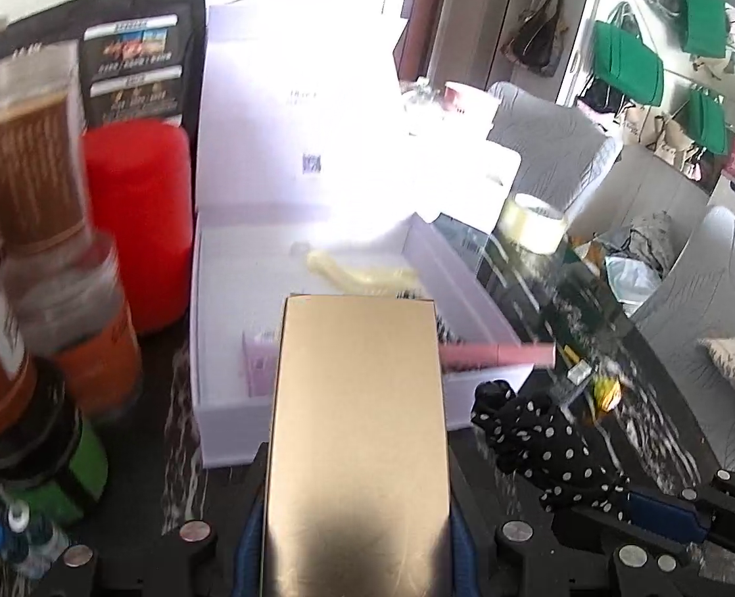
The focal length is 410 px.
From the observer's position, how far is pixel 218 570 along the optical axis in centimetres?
6.3

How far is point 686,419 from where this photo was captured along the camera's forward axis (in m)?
0.335

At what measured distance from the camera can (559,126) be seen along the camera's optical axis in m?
0.732

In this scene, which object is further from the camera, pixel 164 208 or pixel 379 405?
pixel 164 208

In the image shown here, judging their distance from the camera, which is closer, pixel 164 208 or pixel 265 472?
pixel 265 472

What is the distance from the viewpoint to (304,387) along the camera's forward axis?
0.324ft

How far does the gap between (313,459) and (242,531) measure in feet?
0.080

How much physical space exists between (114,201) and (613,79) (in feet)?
6.680

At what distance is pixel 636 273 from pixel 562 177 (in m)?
1.328

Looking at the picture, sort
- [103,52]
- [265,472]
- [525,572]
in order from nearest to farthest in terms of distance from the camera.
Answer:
[525,572], [265,472], [103,52]

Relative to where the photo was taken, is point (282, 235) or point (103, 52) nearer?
point (103, 52)

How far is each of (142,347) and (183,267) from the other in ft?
0.230

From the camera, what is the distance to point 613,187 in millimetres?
2001

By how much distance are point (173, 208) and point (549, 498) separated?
279 mm

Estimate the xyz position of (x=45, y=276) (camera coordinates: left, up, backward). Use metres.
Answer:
(0.166, 0.018, -0.161)

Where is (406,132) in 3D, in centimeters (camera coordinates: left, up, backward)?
(-4.5, 18.9, -42.9)

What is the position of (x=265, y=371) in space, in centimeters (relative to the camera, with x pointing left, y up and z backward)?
(6.9, -4.8, -26.3)

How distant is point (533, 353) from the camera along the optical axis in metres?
0.254

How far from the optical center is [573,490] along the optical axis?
11.8 cm

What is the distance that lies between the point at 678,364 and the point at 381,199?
527mm

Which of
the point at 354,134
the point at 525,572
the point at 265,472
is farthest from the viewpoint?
the point at 354,134

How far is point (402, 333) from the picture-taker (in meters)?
0.111

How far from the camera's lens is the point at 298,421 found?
0.094 metres
